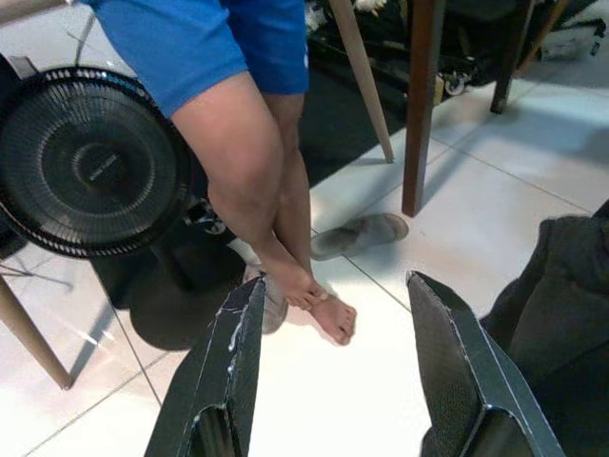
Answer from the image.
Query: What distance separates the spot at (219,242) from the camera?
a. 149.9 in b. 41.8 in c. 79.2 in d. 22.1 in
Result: b.
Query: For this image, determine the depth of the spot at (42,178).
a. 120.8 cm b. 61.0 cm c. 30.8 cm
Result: b.
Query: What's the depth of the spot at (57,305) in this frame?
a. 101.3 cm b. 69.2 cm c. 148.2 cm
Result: a.
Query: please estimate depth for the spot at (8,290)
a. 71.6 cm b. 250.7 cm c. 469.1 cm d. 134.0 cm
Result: a.
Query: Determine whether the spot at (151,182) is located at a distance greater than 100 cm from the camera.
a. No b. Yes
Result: a.
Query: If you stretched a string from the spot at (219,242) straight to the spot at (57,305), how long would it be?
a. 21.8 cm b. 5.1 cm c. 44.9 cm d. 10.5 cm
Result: c.
